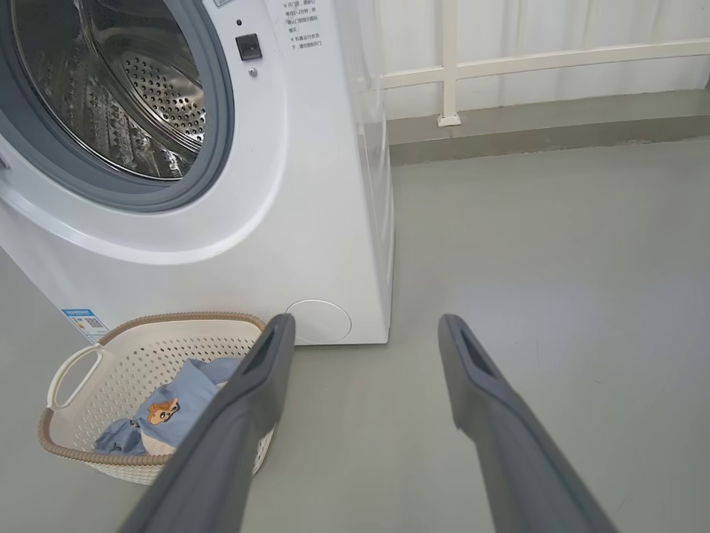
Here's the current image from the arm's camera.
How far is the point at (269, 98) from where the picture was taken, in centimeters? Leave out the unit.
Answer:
36.9
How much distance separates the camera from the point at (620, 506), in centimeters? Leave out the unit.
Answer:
37.8
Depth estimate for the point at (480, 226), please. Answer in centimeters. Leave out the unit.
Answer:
81.4
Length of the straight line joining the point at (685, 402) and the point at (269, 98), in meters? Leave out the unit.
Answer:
0.614
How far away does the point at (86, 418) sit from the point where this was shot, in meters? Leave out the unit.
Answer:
0.488
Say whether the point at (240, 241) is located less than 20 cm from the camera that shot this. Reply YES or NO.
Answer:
NO
